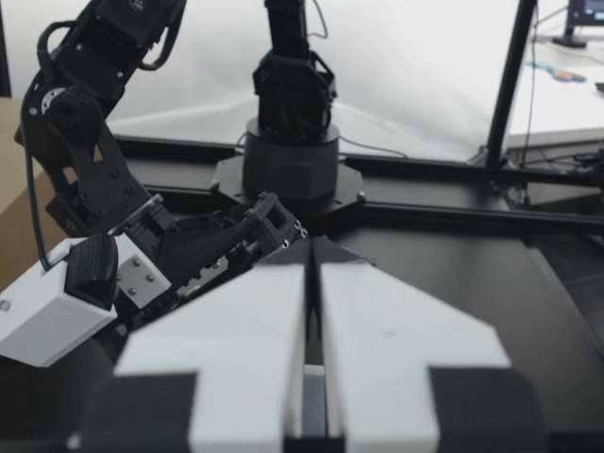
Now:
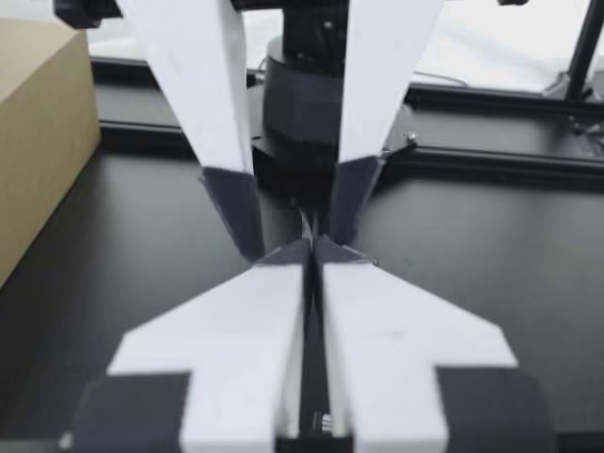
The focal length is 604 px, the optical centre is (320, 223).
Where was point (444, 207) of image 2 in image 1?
[387, 246]
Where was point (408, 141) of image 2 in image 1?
[358, 197]
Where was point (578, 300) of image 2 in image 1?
[488, 310]
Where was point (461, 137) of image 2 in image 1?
[401, 196]
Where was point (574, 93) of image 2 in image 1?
[492, 162]
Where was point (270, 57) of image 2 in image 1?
[248, 131]
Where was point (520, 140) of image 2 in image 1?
[449, 198]
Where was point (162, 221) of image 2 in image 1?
hidden
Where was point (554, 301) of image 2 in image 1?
[469, 310]
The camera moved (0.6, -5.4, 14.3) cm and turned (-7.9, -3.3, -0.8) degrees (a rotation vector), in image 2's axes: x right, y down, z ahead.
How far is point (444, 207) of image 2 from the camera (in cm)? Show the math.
In image 1: (387, 246)
Lens distortion: small
Corrected for the turn = (387, 246) rotated by (7.9, 3.3, 0.8) degrees = (423, 164)
Parallax in y = 164 - 207 = -43 px
Pixels from centre = 164 - 223 = -59 px
Depth = (focal length * move down - pixels from centre * move ahead) / parallax = (604 * (-5.4) - (-59) * 14.3) / (-43) = (-3261.6 - (-843.7)) / (-43) = -2417.9 / (-43) = 56.2 cm
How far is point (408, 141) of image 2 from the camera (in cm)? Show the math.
In image 1: (358, 197)
Lens distortion: small
Corrected for the turn = (358, 197) rotated by (7.9, 3.3, 0.8) degrees = (395, 113)
Parallax in y = 113 - 141 = -28 px
Pixels from centre = 113 - 223 = -110 px
Depth = (focal length * move down - pixels from centre * move ahead) / parallax = (604 * (-5.4) - (-110) * 14.3) / (-28) = (-3261.6 - (-1573)) / (-28) = -1688.6 / (-28) = 60.3 cm
